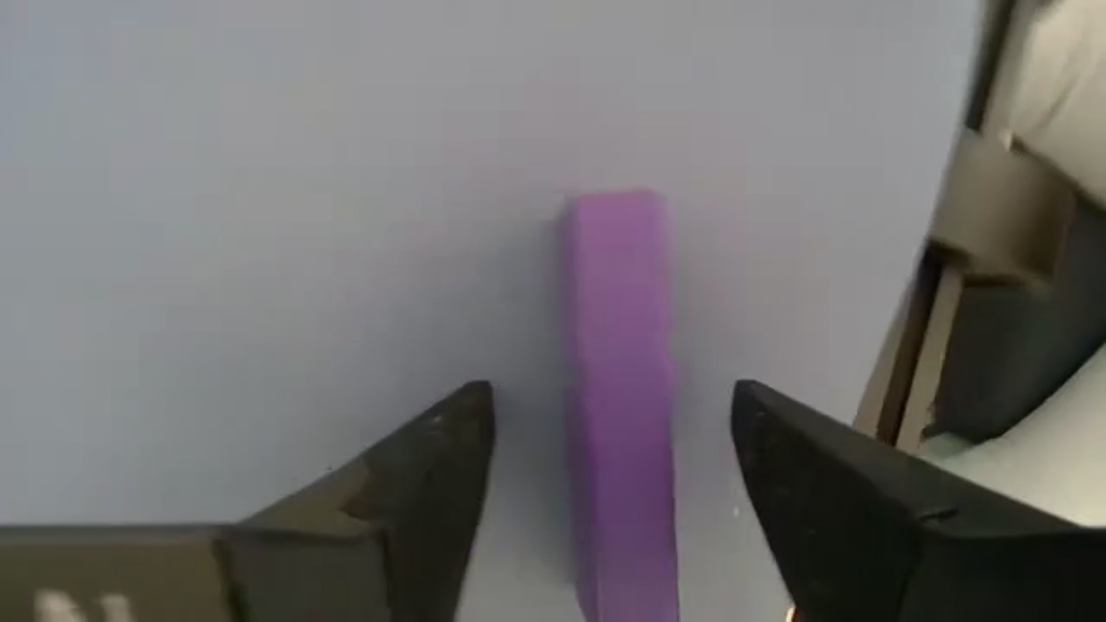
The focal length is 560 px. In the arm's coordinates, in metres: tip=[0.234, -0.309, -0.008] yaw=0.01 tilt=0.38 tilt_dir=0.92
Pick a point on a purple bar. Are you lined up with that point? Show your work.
Purple bar: pixel (617, 398)
Spot straight below the gripper: (609, 414)
Error right in the picture ~ -0.005 m
Error up in the picture ~ 0.007 m
Picture right, in the arm's axes = (cos(yaw), sin(yaw)) = (cos(0.01), sin(0.01)) = (1.000, 0.010)
Picture up, in the arm's axes = (-sin(yaw), cos(yaw)) = (-0.010, 1.000)
Move = error right * picture right + error up * picture up = -0.005 * (1.000, 0.010) + 0.007 * (-0.010, 1.000) = (-0.005, 0.007) m
Target = tip + move = (0.234, -0.309) + (-0.005, 0.007) = (0.229, -0.302) m
Distance to move = sqrt((-0.005)**2 + 0.007**2) = 0.009 m
Lined up (within 0.02 m)? 0.009 < 0.02, so yes
